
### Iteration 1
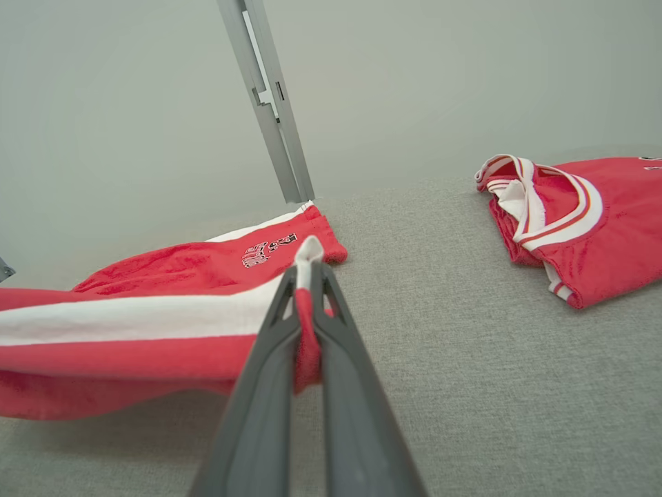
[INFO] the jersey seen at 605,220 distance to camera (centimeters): 27
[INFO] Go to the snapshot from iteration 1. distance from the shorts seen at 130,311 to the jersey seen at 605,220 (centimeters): 32
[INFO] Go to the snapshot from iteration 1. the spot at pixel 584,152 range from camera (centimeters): 45

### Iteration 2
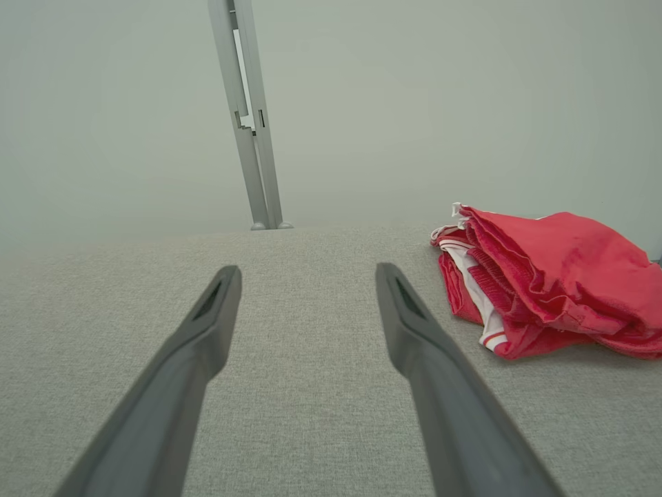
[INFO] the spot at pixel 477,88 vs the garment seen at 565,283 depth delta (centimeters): 41
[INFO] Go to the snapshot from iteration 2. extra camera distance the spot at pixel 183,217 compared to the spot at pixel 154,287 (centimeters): 44
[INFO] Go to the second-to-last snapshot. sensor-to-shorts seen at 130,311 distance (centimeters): 13
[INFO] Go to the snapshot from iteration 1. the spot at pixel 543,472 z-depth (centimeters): 17
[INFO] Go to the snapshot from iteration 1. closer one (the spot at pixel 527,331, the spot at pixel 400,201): spot at pixel 527,331
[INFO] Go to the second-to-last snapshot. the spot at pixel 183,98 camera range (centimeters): 70
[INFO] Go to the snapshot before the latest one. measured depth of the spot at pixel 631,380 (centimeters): 19
